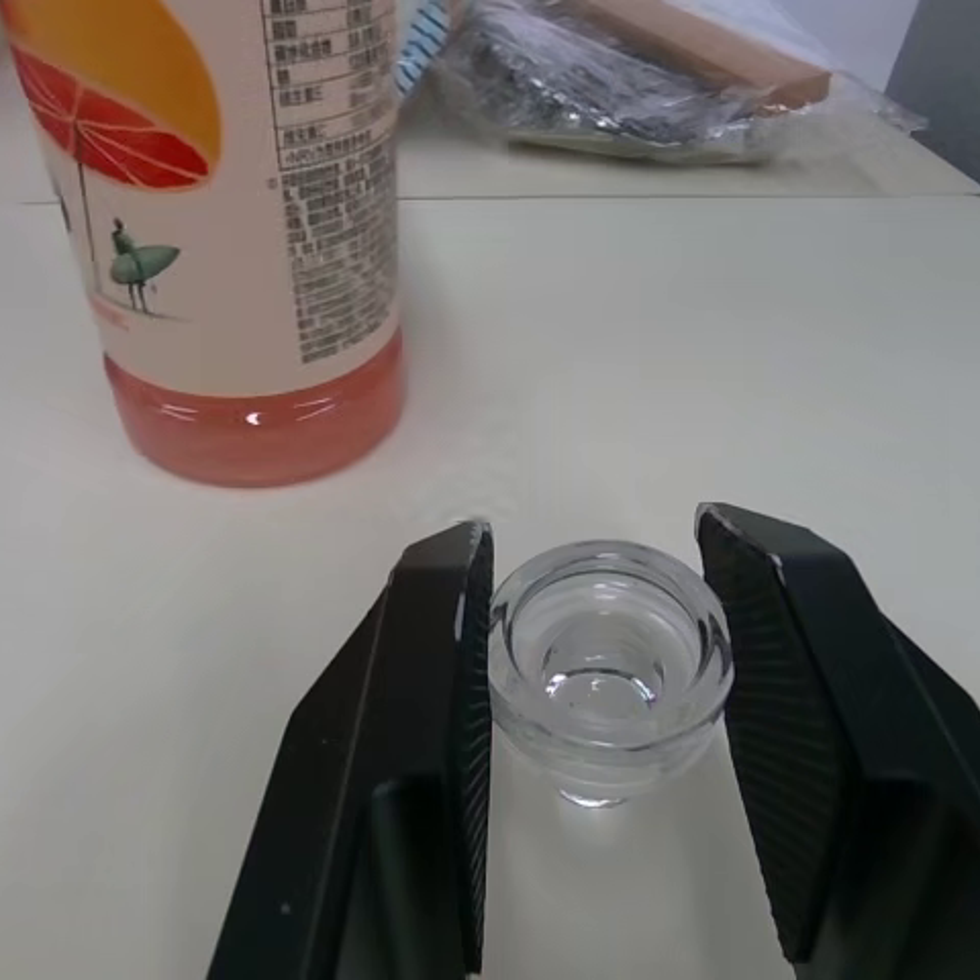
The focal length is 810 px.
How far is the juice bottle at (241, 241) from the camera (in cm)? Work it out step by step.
Physical span: about 5.6 cm
Endpoints: (75, 245), (396, 238)
Span in pixels = sqrt((396 - 75)^2 + (245 - 238)^2) = 321 px
Depth = focal length * physical span / span in pixels = 810 * 5.6 / 321 = 14.1 cm
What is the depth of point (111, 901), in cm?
10.1
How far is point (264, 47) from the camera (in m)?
0.114
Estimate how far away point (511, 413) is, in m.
0.186
